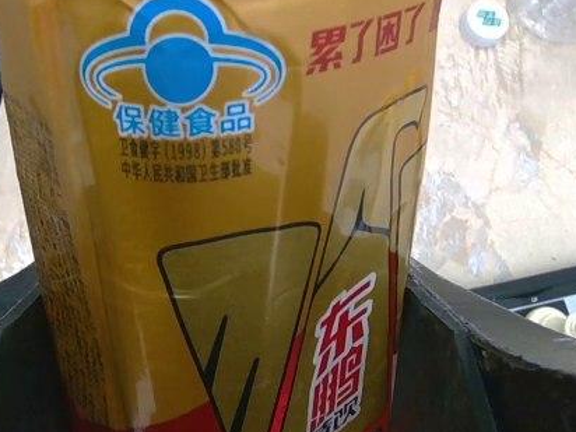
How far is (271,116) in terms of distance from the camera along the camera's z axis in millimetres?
60

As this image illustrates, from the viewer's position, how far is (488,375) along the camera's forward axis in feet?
0.25

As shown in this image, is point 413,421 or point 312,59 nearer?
point 312,59

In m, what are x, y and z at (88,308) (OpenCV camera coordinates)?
(-0.028, 0.013, 0.075)

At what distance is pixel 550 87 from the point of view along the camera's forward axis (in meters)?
0.39

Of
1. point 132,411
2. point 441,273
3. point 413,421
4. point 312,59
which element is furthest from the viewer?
point 441,273

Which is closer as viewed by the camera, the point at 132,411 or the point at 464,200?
the point at 132,411

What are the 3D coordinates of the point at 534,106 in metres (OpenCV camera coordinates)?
(0.166, -0.074, 0.383)

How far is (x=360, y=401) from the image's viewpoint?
0.330 ft

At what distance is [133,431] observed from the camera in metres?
0.08

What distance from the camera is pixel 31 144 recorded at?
6.7 centimetres

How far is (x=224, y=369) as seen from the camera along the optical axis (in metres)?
0.07

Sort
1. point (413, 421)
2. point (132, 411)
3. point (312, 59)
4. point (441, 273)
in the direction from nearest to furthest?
point (312, 59) → point (132, 411) → point (413, 421) → point (441, 273)

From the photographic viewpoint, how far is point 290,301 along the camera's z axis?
0.245ft

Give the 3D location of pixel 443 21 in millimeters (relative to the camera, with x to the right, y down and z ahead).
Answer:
(109, -137, 389)

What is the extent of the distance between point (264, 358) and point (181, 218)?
0.083ft

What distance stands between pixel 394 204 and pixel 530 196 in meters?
0.31

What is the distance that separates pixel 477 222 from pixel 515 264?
0.03m

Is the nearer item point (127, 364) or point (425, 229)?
point (127, 364)

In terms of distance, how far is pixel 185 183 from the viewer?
0.06m

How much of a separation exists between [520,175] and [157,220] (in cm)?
35.0

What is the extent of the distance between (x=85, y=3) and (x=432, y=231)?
0.32m

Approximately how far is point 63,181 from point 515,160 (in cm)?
35.5
